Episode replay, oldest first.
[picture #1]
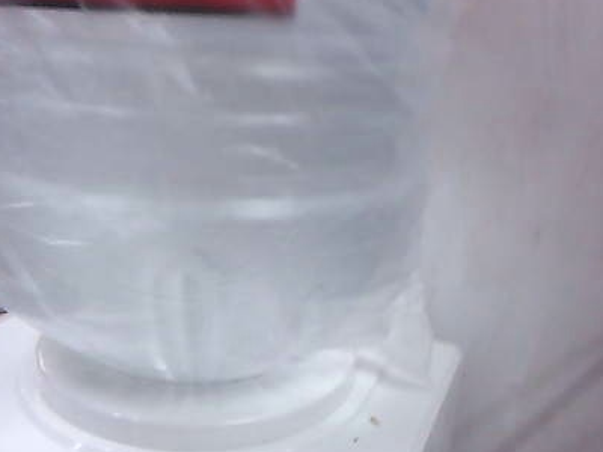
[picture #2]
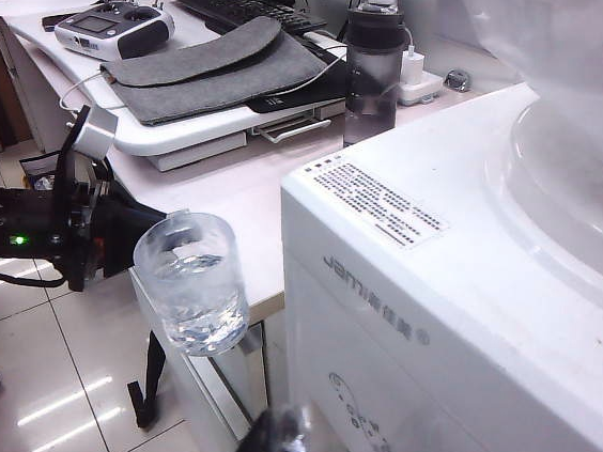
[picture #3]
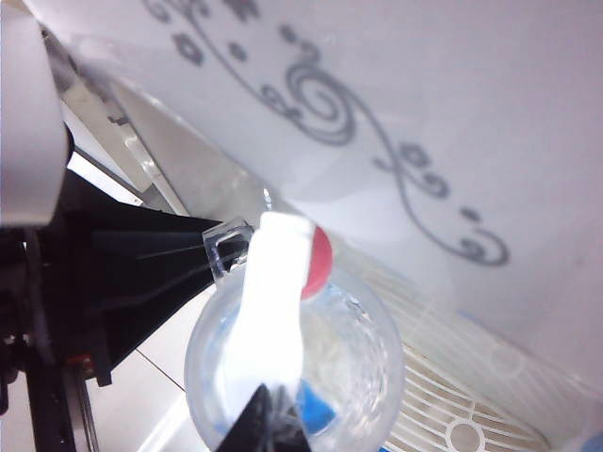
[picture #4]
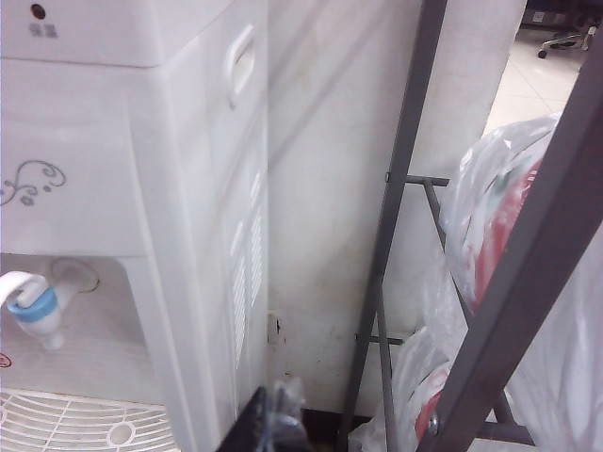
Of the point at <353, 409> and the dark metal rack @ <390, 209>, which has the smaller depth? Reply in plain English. Pretty sure it's the dark metal rack @ <390, 209>.
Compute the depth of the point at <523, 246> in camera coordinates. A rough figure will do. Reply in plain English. Estimated at 16 centimeters.
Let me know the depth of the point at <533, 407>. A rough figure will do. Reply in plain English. Around 23 centimeters.
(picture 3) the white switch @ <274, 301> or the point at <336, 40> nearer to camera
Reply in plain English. The closer one is the point at <336, 40>.
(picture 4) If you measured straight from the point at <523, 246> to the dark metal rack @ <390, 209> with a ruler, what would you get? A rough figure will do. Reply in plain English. The distance is about 36 centimeters.
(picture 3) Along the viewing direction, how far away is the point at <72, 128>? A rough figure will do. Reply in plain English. 31 centimeters.
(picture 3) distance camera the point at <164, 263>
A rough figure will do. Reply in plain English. I'd say 18 centimeters.
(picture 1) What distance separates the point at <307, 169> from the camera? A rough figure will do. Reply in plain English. Maybe 28 centimeters.
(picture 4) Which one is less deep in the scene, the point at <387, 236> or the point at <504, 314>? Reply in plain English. The point at <504, 314>, by the look of it.
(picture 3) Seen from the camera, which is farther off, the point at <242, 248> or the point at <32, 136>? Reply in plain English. It would be the point at <242, 248>.
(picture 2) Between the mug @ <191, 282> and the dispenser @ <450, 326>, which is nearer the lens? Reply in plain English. The closer one is the dispenser.
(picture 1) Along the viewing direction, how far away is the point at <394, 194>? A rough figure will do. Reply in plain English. Roughly 32 centimeters from the viewpoint.
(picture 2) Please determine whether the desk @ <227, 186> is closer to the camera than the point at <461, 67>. yep
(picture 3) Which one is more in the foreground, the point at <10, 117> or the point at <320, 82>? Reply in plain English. The closer one is the point at <320, 82>.
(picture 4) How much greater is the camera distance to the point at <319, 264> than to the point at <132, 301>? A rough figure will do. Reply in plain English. 32 centimeters.
